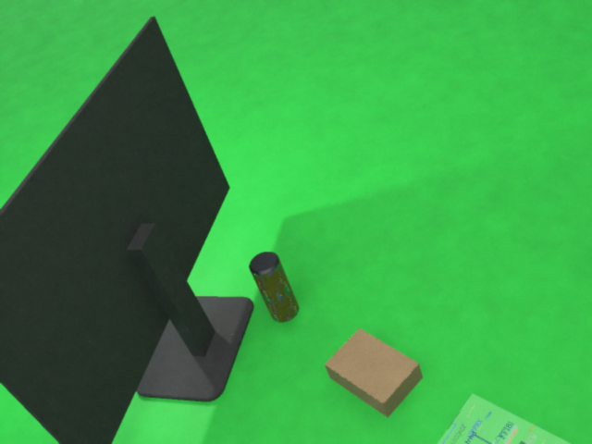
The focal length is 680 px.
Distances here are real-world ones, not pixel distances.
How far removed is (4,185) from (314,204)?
92.3 centimetres

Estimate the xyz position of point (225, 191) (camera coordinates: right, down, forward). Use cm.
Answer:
(-13.8, -6.0, 132.2)

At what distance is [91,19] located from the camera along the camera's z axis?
8.375 ft

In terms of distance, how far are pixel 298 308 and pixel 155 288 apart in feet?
0.878

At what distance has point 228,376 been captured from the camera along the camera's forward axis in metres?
1.140

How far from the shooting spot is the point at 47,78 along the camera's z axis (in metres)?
2.266

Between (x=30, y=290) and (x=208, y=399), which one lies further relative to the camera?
(x=208, y=399)

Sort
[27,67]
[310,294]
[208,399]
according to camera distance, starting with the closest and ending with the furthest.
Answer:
[208,399], [310,294], [27,67]

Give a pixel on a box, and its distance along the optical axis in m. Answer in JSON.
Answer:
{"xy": [374, 372], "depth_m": 1.026}

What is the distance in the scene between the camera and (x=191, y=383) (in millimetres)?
1143

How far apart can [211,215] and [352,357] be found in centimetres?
39.3

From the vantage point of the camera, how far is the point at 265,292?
114.7cm

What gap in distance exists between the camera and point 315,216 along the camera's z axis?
138.3cm

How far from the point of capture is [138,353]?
3.400 ft

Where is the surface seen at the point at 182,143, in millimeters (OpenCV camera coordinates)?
(-196, -136, 1175)

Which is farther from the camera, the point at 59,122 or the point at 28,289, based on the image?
the point at 59,122

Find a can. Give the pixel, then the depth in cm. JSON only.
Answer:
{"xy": [274, 286], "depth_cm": 113.4}

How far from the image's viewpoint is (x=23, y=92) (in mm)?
2236

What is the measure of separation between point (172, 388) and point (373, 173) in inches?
23.95

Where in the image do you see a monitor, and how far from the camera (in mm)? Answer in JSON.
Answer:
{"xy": [115, 259], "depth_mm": 988}
